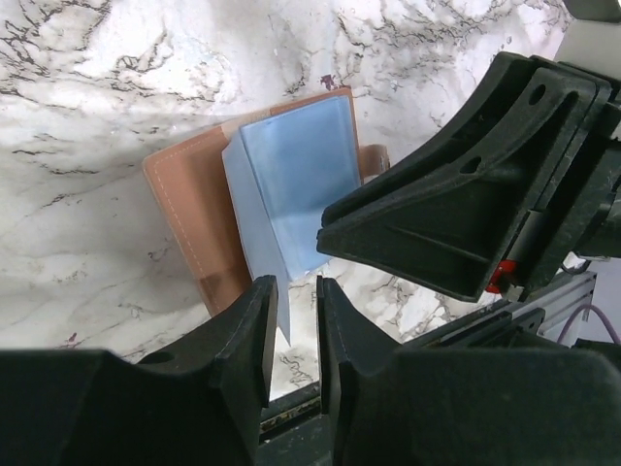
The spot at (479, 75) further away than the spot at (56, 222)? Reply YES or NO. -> YES.
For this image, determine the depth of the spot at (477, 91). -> 7.2in.
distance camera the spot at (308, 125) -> 8.4in.
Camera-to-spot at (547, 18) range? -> 15.1in.
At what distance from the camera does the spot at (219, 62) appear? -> 7.4in.
